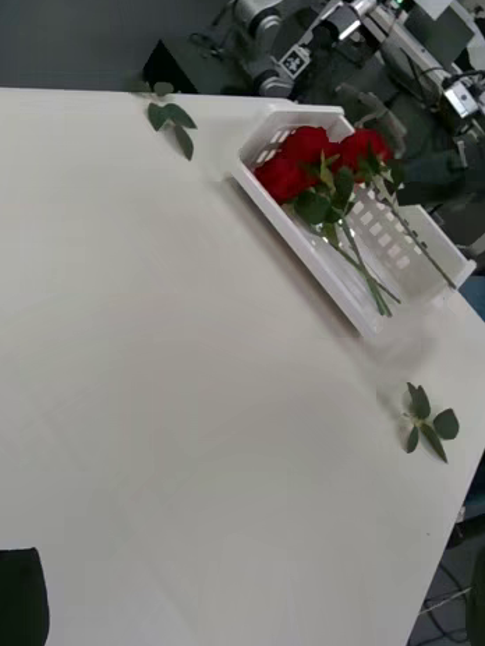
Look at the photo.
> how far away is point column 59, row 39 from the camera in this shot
I'd estimate 2.283 m.
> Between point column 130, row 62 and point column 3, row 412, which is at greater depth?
It would be point column 130, row 62.
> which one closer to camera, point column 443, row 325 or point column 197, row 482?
It looks like point column 197, row 482 is nearer.
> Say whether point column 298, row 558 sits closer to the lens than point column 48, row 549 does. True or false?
false
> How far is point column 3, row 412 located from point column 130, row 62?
Estimated: 2.489 m.
